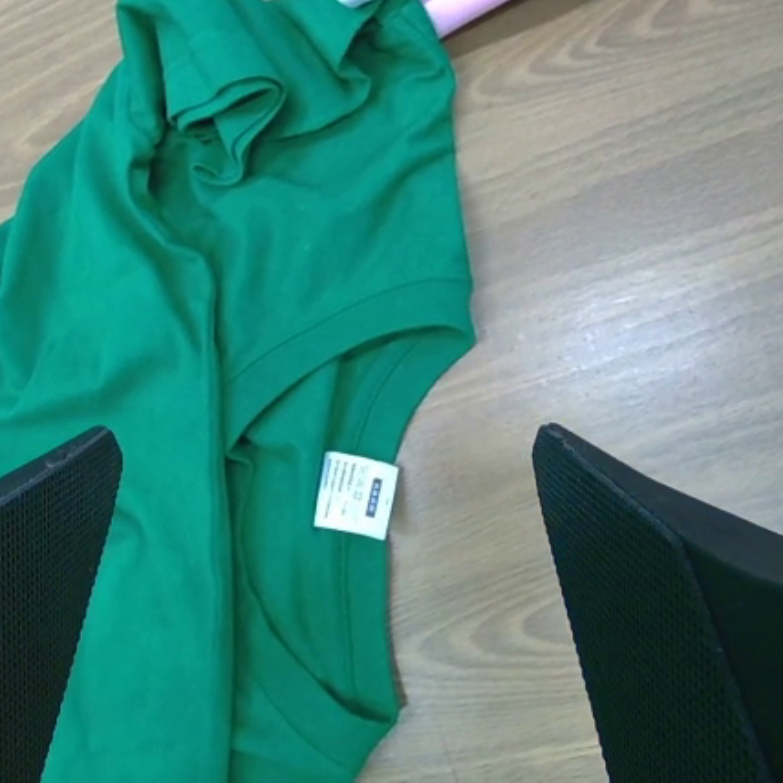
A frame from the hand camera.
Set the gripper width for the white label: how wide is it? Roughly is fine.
30 millimetres

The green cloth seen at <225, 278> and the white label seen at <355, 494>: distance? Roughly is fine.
106 millimetres

